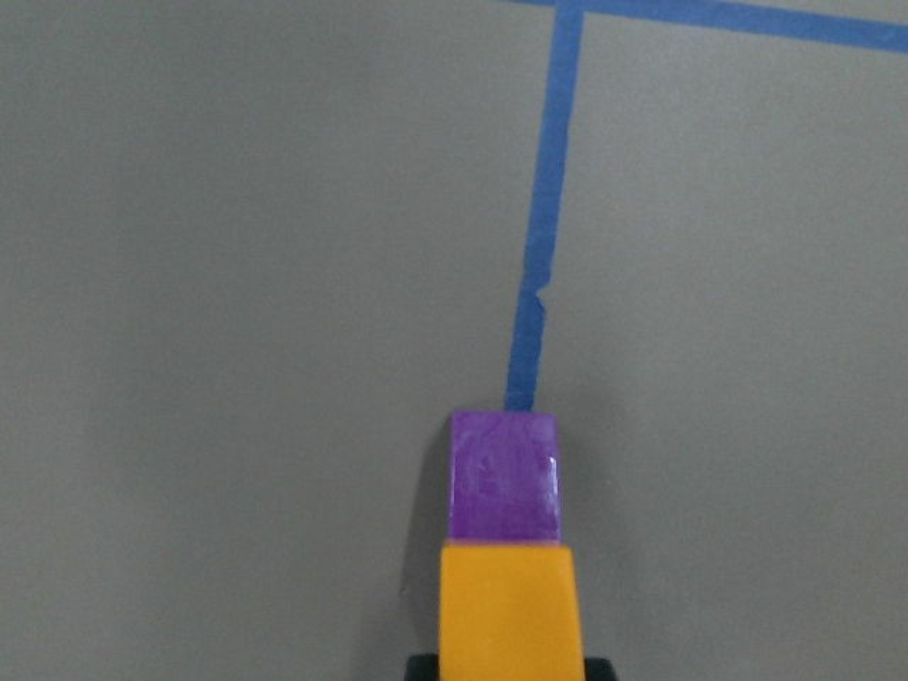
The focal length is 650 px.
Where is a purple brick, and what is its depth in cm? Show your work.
Pixel: (502, 450)
Edge pixels: (451, 476), (556, 476)
Size in pixels = 556 − 451 = 105 px
True size ≈ 3.0 cm
Distance = focal length × true size / size in pixels = 650 × 3.0 / 105 = 18.6 cm
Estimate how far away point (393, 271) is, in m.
0.216
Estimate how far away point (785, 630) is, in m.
0.207
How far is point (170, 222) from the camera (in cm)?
21.7
